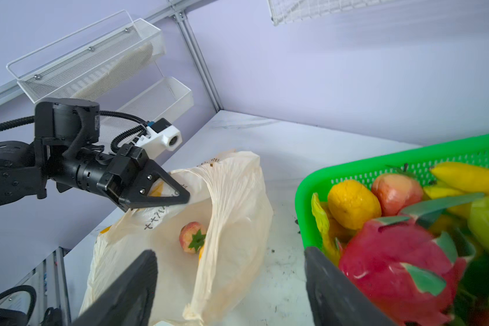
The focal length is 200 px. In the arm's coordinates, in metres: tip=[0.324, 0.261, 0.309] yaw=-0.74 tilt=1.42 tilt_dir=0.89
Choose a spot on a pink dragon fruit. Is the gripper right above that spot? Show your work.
Pink dragon fruit: at (390, 257)
Spot straight below the gripper: below the picture
Gap right in the picture ≈ 0.120 m
Gap up in the picture ≈ 0.049 m
Picture right, in the arm's axes = (cos(yaw), sin(yaw)) = (cos(-0.74), sin(-0.74)) = (0.738, -0.674)
Picture up, in the arm's axes = (-sin(yaw), cos(yaw)) = (0.674, 0.738)
Move = gap right × picture right + gap up × picture up = 0.120 × (0.738, -0.674) + 0.049 × (0.674, 0.738) = (0.122, -0.045) m
Target = tip + move = (0.324, 0.261) + (0.122, -0.045) = (0.446, 0.216) m
Length of the move = √(0.122² + (-0.045)²) = 0.130 m
Lined up (within 0.02 m)? 0.130 ≥ 0.02, so no
